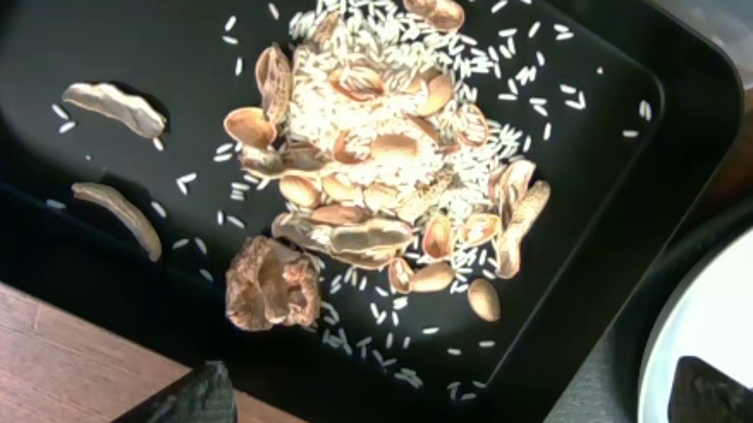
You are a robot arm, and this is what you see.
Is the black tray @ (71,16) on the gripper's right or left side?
Left
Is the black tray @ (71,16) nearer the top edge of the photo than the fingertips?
Yes
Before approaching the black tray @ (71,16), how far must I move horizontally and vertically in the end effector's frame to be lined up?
0.140 metres to the left and 0.041 metres up
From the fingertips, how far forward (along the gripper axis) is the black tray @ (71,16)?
Approx. 0.138 metres
